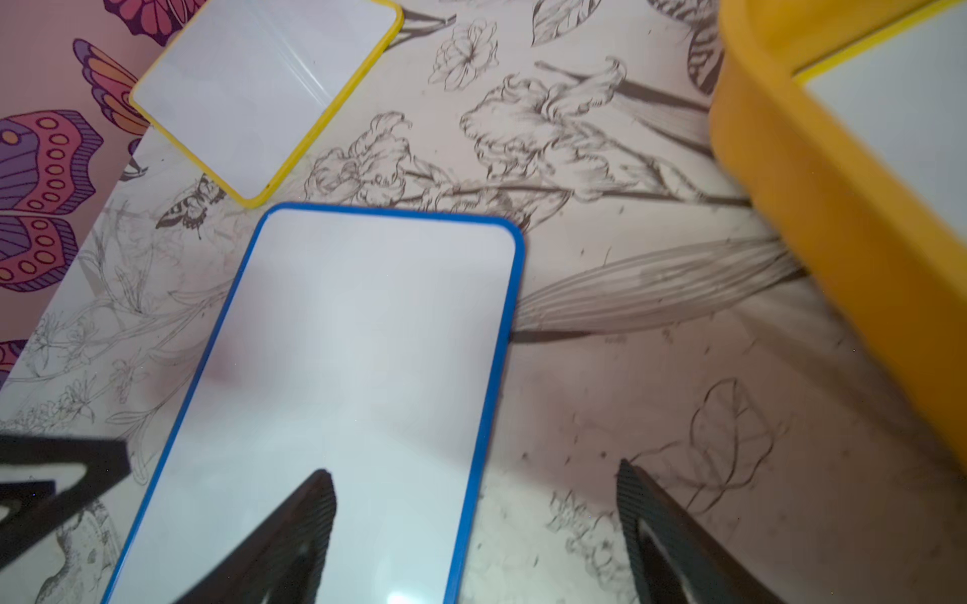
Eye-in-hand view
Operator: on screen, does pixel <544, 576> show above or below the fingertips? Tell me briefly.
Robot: Pixel <544, 576> appears below the fingertips in the camera image.
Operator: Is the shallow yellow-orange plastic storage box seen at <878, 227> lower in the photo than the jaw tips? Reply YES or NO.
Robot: NO.
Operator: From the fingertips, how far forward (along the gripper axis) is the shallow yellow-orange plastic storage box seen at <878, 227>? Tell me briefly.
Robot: 3.9 cm from the fingertips.
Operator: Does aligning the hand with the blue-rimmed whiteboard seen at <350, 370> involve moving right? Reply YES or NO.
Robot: NO.
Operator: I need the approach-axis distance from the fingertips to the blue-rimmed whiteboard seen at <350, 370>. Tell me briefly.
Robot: That'd be 10.4 cm.
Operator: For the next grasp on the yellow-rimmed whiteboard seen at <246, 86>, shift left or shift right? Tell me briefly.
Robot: I'd say left.
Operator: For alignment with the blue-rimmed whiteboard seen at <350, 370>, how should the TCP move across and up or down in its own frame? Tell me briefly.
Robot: Move 7.8 cm left and 4.3 cm down.
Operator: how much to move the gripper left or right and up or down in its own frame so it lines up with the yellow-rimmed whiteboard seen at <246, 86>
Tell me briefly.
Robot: The gripper should go 22.8 cm left and 11.1 cm up.
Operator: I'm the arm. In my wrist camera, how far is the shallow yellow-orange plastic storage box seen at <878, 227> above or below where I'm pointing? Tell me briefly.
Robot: 5.9 cm up in the wrist view.
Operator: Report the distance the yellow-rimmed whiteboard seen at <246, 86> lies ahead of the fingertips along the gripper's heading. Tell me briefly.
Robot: 31.8 cm from the fingertips.
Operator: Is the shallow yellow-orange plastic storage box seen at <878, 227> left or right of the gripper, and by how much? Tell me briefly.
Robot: Estimate: 12.2 cm right.
